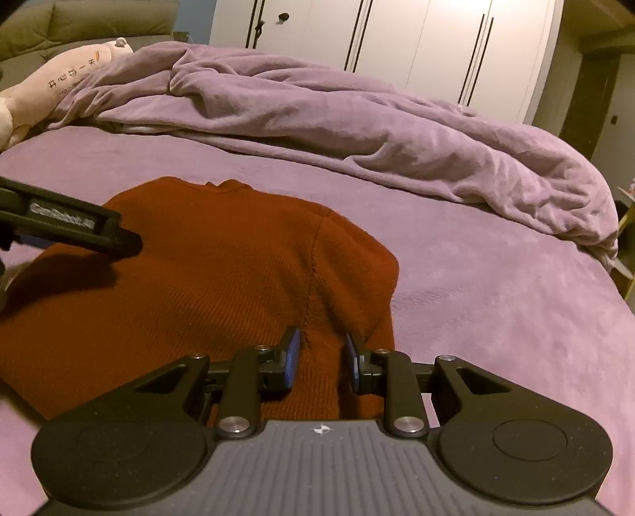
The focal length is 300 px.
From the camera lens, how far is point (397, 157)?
42.5cm

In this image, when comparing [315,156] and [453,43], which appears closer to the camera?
[315,156]

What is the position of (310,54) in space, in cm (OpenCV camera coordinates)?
(-8.1, -150.8, 168.9)

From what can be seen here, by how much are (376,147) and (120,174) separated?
1.246ft

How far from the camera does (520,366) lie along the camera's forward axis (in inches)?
7.52

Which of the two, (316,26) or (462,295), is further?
(316,26)

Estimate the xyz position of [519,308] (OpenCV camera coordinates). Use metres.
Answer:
(0.197, 0.039, 0.248)

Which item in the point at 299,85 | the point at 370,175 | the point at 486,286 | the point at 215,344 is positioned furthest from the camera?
the point at 299,85

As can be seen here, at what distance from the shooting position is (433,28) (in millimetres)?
1338

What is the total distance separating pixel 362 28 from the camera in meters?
1.48

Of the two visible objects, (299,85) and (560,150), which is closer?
(560,150)

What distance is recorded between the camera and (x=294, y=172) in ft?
1.32

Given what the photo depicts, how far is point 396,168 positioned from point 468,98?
170.0 centimetres

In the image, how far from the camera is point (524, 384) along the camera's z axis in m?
0.18

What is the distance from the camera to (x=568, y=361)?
19.8 cm

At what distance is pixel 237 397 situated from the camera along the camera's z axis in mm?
67

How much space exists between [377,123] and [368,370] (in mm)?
426

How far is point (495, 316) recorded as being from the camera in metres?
0.23

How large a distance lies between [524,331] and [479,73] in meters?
1.97

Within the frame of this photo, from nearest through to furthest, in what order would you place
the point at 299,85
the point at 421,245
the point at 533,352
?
1. the point at 533,352
2. the point at 421,245
3. the point at 299,85

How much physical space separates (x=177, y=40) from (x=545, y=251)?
2308 mm

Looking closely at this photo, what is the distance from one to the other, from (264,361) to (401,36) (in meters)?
2.13

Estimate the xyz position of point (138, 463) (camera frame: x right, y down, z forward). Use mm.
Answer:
(-34, 36, 38)
